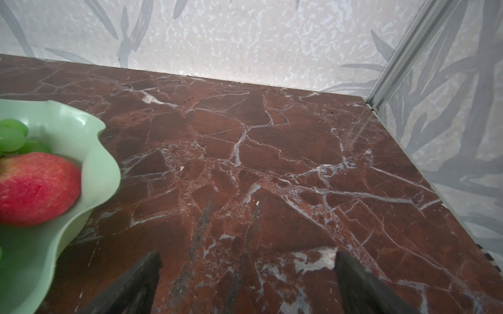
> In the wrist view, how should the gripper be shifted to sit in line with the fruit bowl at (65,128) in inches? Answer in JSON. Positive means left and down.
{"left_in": 6.8, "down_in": -1.4}
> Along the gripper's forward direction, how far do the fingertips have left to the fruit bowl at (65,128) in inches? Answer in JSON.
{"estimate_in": 4.2}
